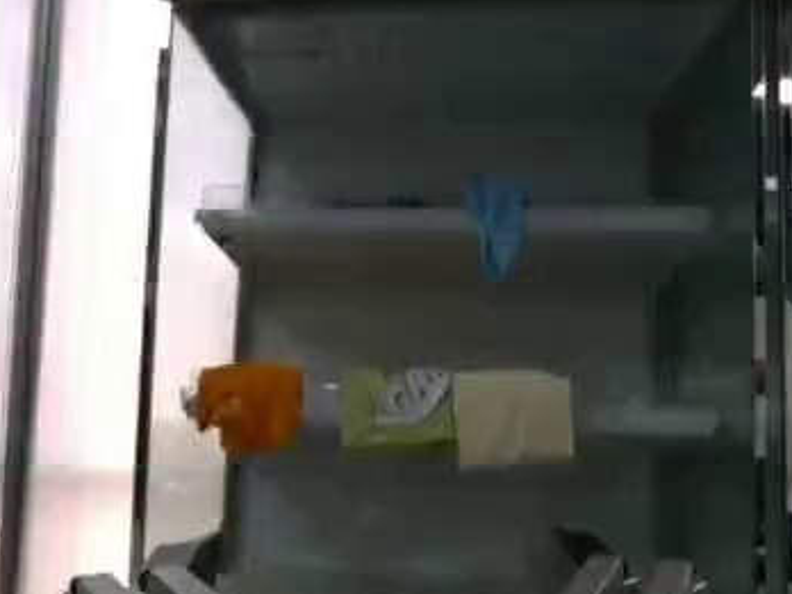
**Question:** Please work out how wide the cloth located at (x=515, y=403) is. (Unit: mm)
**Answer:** It measures about 192 mm.

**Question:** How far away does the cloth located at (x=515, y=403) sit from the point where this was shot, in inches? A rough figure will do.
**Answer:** 49 in from the camera.

